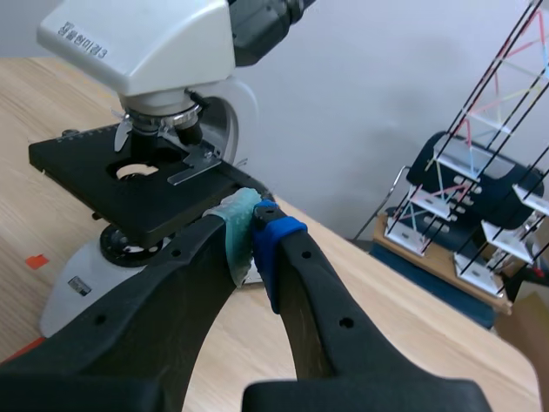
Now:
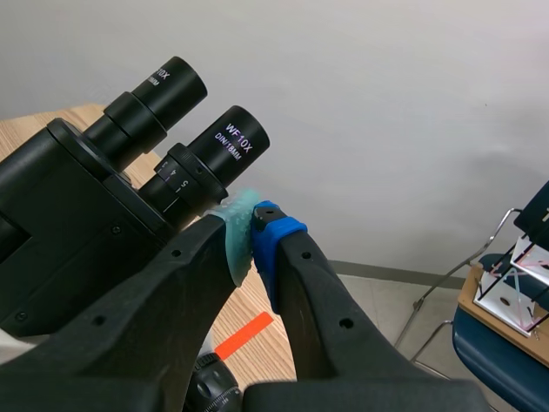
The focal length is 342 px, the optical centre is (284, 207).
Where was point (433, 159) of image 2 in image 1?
[345, 133]
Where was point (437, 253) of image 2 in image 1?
[350, 217]
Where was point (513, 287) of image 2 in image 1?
[410, 224]
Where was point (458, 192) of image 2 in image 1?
[364, 161]
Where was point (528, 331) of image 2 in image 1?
[422, 252]
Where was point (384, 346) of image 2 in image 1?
on the gripper
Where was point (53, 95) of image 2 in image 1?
out of view
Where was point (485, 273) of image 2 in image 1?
[389, 218]
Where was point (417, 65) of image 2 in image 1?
[332, 53]
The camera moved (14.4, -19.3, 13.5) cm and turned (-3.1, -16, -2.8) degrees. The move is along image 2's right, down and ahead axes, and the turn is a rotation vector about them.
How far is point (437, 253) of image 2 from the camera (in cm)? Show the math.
In image 1: (350, 217)
Lens distortion: small
Without the rotation = (350, 217) rotated by (3.1, 16, 2.8) degrees = (457, 204)
Shift in y = 204 − 253 = -49 px
Pixels from centre = 204 − 207 = -3 px
Depth = (focal length × move down − pixels from centre × move ahead) ÷ shift = (342 × (-19.3) − (-3) × 13.5) ÷ (-49) = (-6600.6 − (-40.5)) ÷ (-49) = -6560.1 ÷ (-49) = 133.9 cm
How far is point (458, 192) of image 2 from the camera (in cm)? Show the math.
In image 1: (364, 161)
Lens distortion: small
Without the rotation = (364, 161) rotated by (3.1, 16, 2.8) degrees = (479, 142)
Shift in y = 142 − 192 = -50 px
Pixels from centre = 142 − 207 = -65 px
Depth = (focal length × move down − pixels from centre × move ahead) ÷ shift = (342 × (-19.3) − (-65) × 13.5) ÷ (-50) = (-6600.6 − (-877.5)) ÷ (-50) = -5723.1 ÷ (-50) = 114.5 cm
